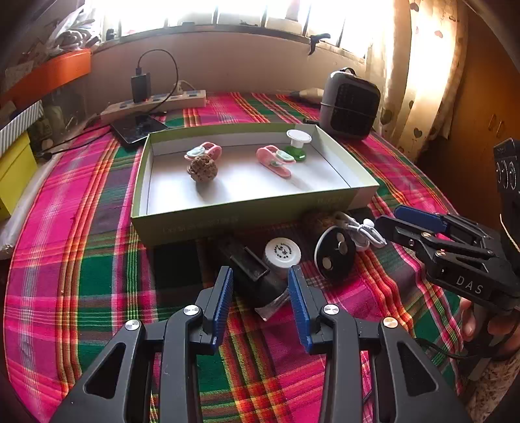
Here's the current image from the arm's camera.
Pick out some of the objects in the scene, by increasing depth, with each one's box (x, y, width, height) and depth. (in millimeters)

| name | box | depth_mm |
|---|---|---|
| white round bottle cap | [264, 238, 37, 41] | 142 |
| black round disc | [314, 226, 42, 57] | 148 |
| white coiled cable | [334, 212, 53, 40] | 157 |
| pink plastic clip | [184, 142, 38, 20] | 223 |
| pink plastic clip | [256, 145, 39, 34] | 226 |
| white round bottle cap | [286, 129, 26, 19] | 241 |
| black smartphone | [110, 115, 58, 34] | 262 |
| black portable speaker | [319, 68, 62, 71] | 296 |
| power strip | [100, 90, 106, 34] | 360 |

